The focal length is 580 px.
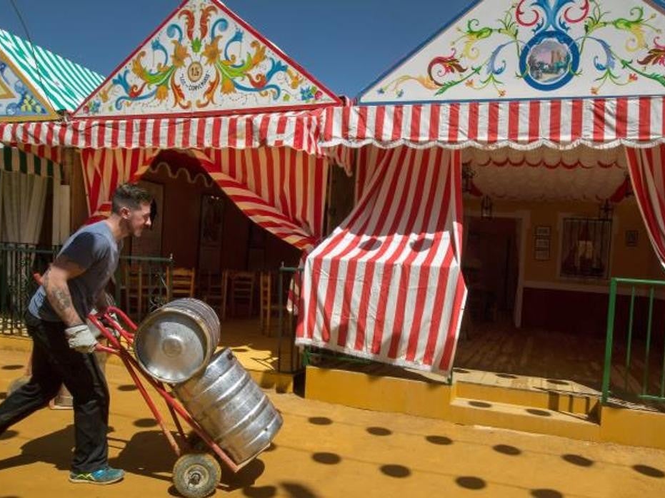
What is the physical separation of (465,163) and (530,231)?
294 cm

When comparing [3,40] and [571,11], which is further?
[3,40]

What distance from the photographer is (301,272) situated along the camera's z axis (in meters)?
4.93

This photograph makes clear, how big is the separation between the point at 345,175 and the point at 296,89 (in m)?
0.97

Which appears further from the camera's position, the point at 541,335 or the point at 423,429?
the point at 541,335

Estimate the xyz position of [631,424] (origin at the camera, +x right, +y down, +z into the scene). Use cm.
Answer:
(214, 126, 417)

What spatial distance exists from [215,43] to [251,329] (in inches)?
139

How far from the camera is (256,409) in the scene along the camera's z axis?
10.3 feet

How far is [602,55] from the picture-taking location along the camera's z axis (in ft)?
16.1

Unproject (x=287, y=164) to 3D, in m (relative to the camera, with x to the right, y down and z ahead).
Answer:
(-0.42, -0.79, 5.47)

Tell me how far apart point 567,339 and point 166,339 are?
6468 millimetres

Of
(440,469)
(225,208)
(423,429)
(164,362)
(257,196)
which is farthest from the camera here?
(225,208)

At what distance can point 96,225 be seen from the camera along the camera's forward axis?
10.0 ft

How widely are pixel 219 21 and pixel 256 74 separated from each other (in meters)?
0.68

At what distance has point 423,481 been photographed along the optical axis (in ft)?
11.2

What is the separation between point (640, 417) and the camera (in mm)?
4146

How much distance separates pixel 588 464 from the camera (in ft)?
12.5

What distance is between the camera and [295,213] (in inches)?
213

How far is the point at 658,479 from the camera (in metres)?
3.61

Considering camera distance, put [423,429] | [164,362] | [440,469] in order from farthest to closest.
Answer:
1. [423,429]
2. [440,469]
3. [164,362]

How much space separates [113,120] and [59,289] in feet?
12.1

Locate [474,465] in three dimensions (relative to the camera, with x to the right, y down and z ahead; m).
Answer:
(0.90, 1.38, 3.70)

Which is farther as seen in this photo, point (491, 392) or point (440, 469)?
point (491, 392)
